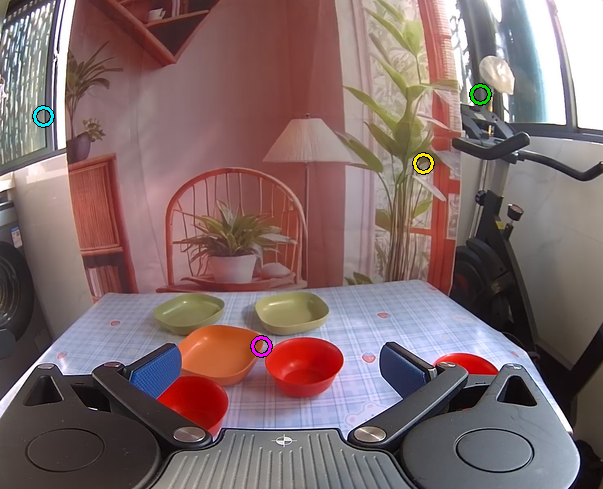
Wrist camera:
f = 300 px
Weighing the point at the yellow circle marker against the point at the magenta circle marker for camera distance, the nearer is the point at the magenta circle marker.
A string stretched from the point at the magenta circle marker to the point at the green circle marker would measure 1519 mm.
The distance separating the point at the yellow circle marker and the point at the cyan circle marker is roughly 1803 mm.
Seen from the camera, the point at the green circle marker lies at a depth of 1206 mm.
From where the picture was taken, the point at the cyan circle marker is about 1095 mm away.
